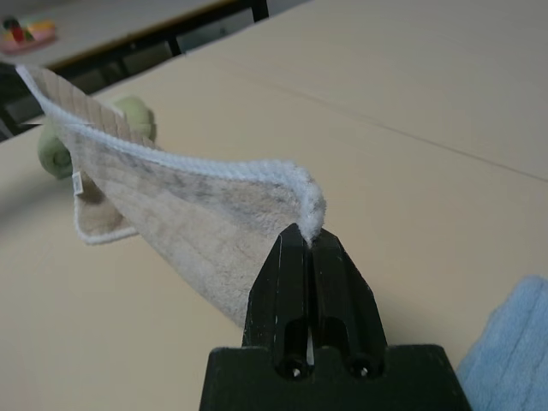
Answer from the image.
Operator: So how far away from us is point <12, 325> in this picture in cm?
Robot: The camera is 32.1 centimetres from point <12, 325>.
Operator: Which one's nearer, point <502, 278> or point <309, 65>?
Robot: Should be point <502, 278>.
Operator: What is the distance between the camera and point <155, 54> in cm?
Robot: Around 123.9 centimetres.
Operator: Give me the direct distance from point <12, 325> to point <361, 150>. Measure in cm.
Robot: Best guess: 42.4 centimetres.
Operator: Which object, point <361, 150> or point <469, 230>, has more distance to the camera?
Robot: Looks like point <361, 150>.
Operator: depth from camera for point <458, 28>
Measure in cm.
Robot: Roughly 66.5 centimetres from the viewpoint.
Operator: distance from point <502, 278> to point <309, 65> in cm?
Robot: They're about 52.1 centimetres apart.
